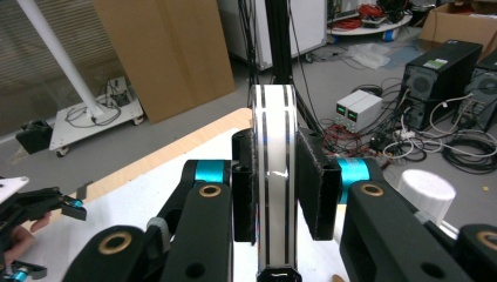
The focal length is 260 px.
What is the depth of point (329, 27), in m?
2.558
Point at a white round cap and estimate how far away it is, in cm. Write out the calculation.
Location: (427, 189)
Opposite edges: (402, 172), (448, 207)
Span in the image = √((448 − 402)² + (207 − 172)²) = 58 px
True span ≈ 2.3 cm
Distance = focal length × true span ÷ span in the image = 260 × 2.3 ÷ 58 = 10.3 cm
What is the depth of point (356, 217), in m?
0.063
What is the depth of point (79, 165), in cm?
167.4
